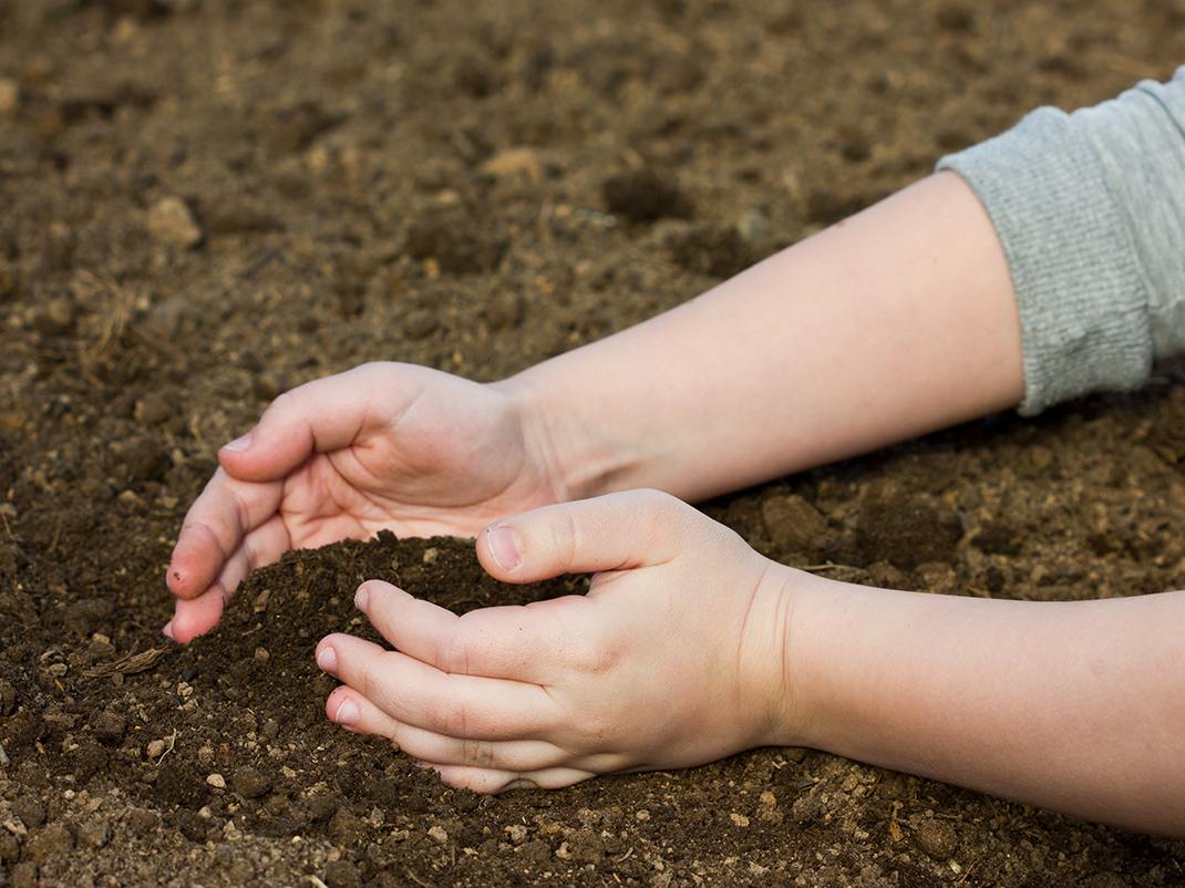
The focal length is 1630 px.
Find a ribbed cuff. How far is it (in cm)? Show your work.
Location: (1063, 259)
Edge pixels: (1022, 120), (1101, 388)
Size in the image = sqrt((1101 - 1022)**2 + (388 - 120)**2) = 279 px
Real size ~ 7.8 cm
Depth = focal length * real size / size in the image = 1630 * 7.8 / 279 = 45.6 cm
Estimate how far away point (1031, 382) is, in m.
0.46
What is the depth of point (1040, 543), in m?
0.47
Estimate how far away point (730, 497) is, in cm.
48.4
